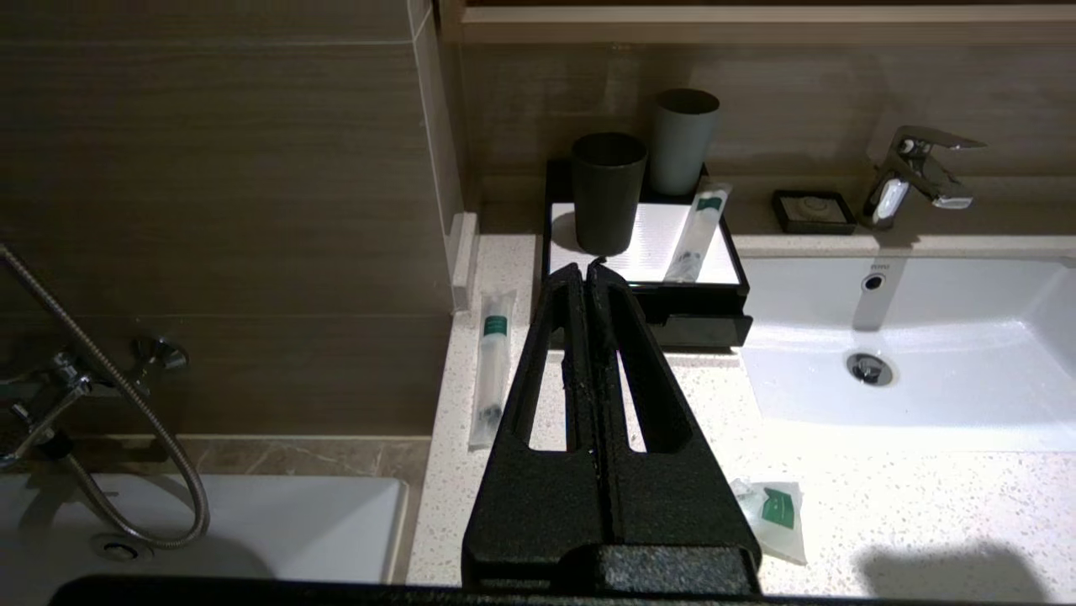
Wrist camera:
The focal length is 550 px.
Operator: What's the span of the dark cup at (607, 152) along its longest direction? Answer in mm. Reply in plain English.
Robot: The longest side of the dark cup at (607, 152) is approximately 126 mm.
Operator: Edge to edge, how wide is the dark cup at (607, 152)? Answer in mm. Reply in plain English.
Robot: In reality, the dark cup at (607, 152) is 65 mm wide.
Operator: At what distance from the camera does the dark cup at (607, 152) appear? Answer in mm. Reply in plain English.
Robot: From the lens, the dark cup at (607, 152) is about 560 mm away.
